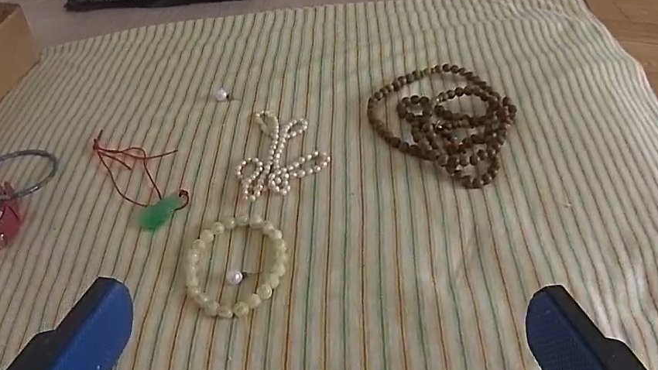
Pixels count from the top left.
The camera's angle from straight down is 40 deg.
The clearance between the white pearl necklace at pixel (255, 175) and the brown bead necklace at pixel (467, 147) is 4.0 cm.
